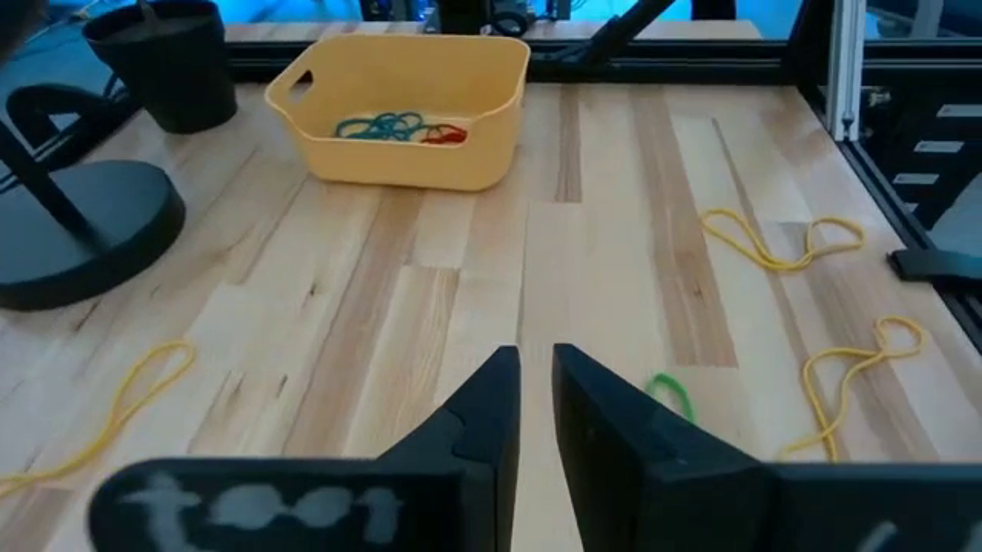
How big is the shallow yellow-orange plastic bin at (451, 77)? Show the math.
Actual span ≈ 20.8 cm
Edge pixels: (268, 104), (521, 115)
Span in pixels = √((521 - 268)² + (115 - 104)²) = 253 px
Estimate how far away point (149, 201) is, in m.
0.392
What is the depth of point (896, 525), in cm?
3.8
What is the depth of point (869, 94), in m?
0.533
